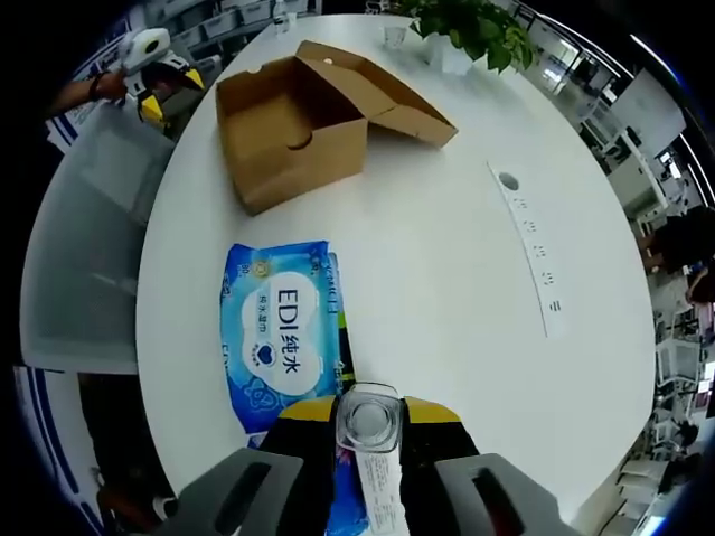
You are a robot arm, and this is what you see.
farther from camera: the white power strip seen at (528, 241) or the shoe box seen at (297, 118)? the shoe box
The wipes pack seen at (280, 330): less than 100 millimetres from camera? no
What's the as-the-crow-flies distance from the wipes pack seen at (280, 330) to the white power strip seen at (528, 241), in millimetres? 344 millimetres
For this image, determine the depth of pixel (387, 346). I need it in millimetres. 228 millimetres
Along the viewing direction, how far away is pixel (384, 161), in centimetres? 30.9 centimetres
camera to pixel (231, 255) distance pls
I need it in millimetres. 203 millimetres
